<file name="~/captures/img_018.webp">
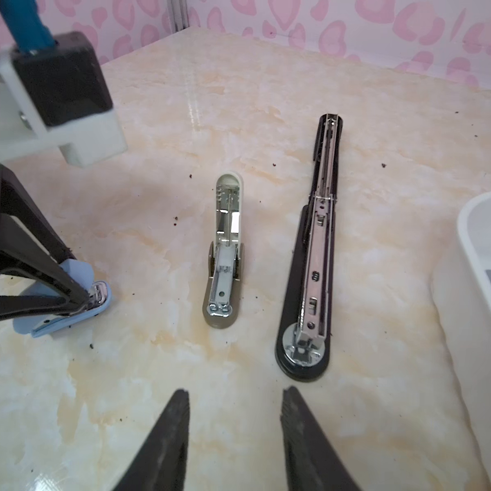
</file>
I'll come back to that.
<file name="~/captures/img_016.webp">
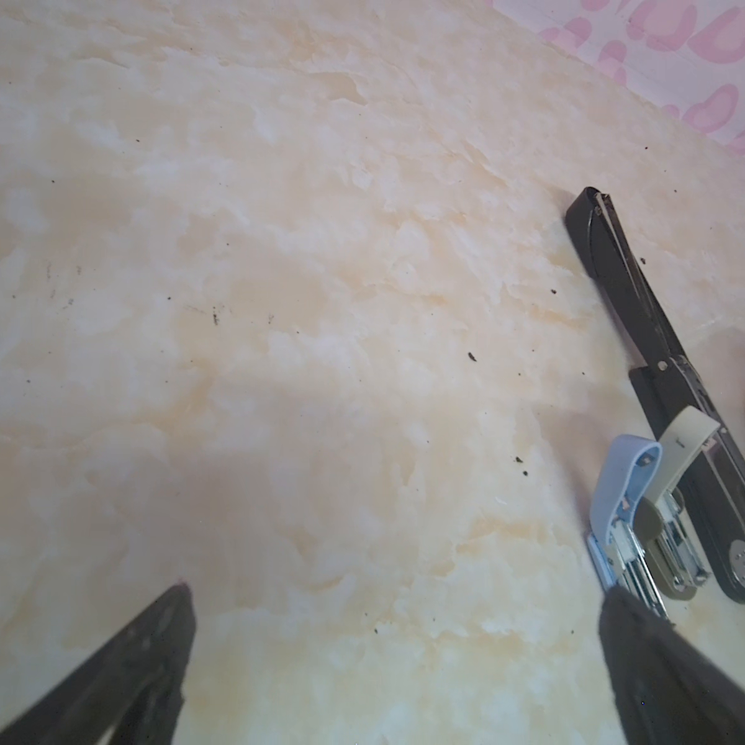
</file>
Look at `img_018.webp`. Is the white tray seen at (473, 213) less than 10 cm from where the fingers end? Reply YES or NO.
NO.
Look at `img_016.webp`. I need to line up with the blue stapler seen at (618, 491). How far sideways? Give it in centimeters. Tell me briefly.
Roughly 11.7 cm right.
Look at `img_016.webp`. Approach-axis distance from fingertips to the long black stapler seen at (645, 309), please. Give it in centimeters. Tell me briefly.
Looks like 22.1 cm.
